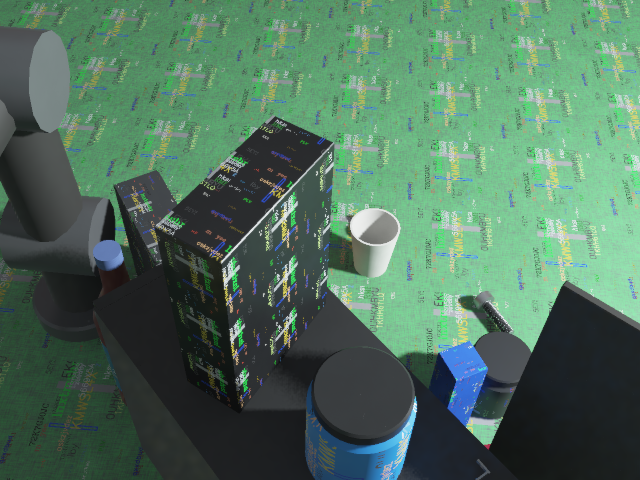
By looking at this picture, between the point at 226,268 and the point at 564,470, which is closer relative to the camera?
the point at 226,268

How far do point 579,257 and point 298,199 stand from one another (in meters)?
0.782

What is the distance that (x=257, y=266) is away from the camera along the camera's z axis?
0.573 metres

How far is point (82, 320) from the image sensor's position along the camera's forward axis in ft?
3.562

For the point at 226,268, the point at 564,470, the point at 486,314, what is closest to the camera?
the point at 226,268

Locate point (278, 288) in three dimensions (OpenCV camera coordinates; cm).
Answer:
(-3.5, 4.0, 63.1)

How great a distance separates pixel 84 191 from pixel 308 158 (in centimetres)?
81.4

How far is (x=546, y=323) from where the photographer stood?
2.170 feet

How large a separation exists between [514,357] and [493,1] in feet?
3.295

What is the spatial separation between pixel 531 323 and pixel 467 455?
52.0 centimetres

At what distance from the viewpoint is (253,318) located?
612 mm

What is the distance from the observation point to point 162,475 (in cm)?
96.4

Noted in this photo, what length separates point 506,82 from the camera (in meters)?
1.520

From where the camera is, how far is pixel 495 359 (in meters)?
0.988

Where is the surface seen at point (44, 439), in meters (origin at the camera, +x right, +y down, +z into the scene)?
(-0.365, 0.264, 1.005)

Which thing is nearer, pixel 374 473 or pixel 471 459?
pixel 374 473

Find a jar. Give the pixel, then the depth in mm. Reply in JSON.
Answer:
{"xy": [501, 372], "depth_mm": 976}

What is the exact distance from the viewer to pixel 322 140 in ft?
1.963
